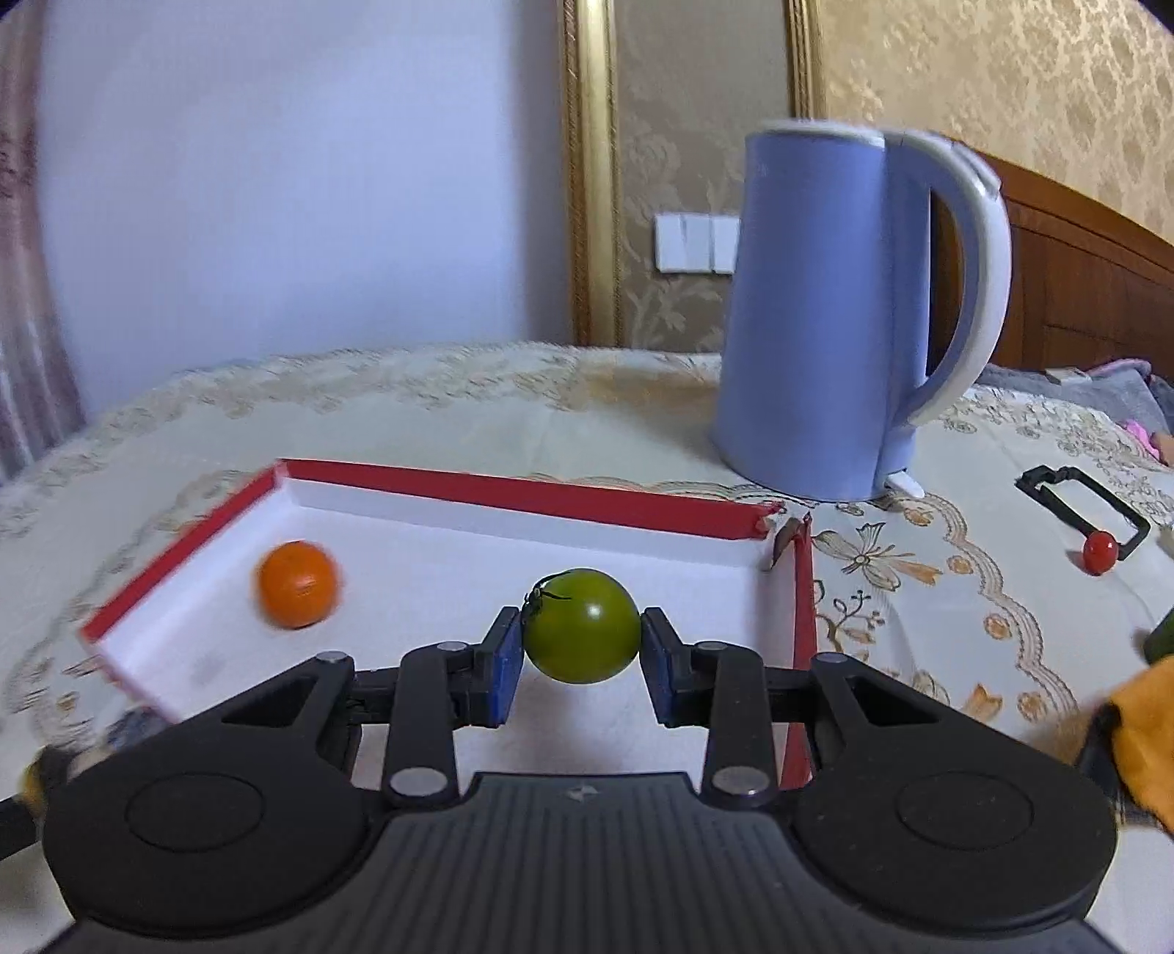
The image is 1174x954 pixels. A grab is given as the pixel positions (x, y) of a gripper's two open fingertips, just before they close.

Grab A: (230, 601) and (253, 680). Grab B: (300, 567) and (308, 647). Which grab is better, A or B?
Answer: B

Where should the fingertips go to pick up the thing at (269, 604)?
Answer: [[238, 629], [371, 572]]

